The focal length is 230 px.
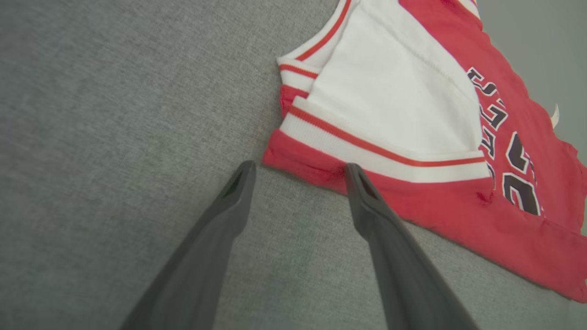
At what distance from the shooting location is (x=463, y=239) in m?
0.156

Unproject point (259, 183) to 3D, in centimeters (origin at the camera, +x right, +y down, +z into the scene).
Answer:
(-1.6, 1.2, 10.6)

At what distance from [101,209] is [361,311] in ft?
0.445

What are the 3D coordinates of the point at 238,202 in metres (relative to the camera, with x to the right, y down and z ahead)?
(-0.019, 0.016, 0.080)

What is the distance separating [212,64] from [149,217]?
73 mm

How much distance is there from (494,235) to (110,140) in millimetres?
256

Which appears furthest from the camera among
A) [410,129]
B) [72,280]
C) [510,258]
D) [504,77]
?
[504,77]

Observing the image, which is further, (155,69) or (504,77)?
(504,77)

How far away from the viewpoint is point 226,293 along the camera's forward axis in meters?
0.097

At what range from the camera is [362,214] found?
3.22 inches

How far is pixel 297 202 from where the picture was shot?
0.369 ft

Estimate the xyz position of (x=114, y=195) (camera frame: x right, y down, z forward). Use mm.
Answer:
(-69, 15, 84)

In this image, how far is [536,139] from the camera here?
0.253 meters

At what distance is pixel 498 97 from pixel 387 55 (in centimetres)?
16.1

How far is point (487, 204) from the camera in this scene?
0.165 metres

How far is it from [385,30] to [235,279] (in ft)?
0.576

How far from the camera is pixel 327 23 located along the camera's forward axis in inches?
5.51

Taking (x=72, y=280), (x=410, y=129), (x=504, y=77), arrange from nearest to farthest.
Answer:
(x=72, y=280) → (x=410, y=129) → (x=504, y=77)

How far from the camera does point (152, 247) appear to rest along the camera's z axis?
0.287 feet

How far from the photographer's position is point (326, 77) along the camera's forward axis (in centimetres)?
12.1

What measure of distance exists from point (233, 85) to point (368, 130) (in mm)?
75
